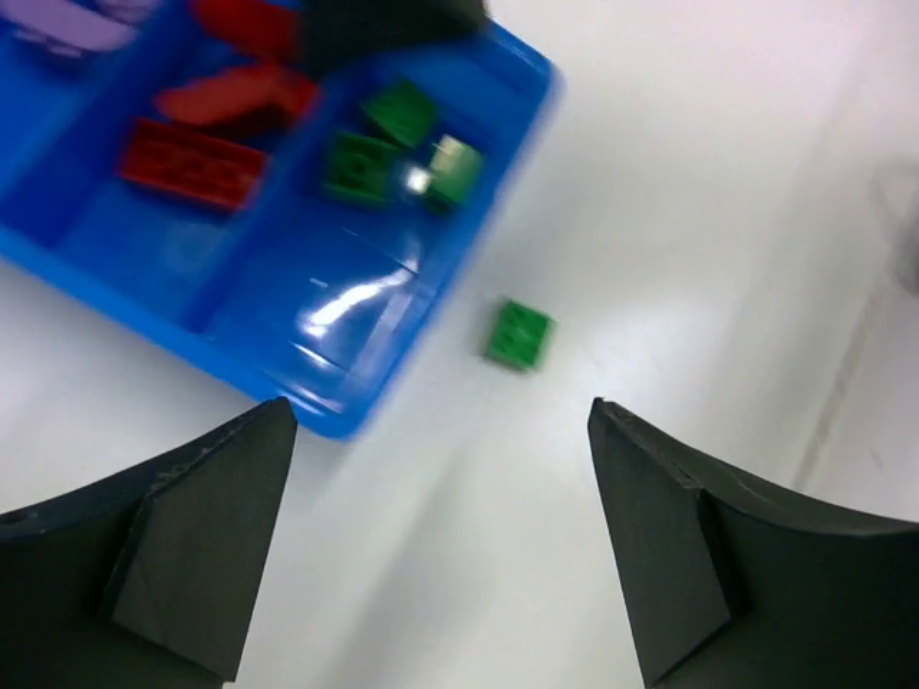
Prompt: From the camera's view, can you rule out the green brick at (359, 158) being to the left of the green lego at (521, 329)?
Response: no

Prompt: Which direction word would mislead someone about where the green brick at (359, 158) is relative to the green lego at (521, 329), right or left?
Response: right

